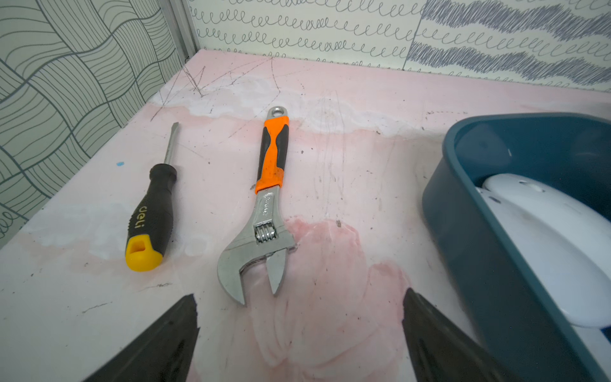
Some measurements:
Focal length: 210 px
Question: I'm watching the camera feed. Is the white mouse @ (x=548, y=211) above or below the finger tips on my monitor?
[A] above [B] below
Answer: [A]

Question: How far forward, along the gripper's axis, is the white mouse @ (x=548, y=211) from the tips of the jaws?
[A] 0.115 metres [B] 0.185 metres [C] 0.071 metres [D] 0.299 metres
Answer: [C]

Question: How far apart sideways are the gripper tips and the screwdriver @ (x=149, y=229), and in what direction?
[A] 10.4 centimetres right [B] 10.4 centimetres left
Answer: [B]

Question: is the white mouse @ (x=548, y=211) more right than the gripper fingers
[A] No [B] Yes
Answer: [B]

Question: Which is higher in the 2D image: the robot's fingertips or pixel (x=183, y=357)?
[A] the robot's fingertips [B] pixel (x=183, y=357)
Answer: [A]

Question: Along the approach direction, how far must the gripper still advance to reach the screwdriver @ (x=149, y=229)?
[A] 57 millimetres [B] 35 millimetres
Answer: [A]

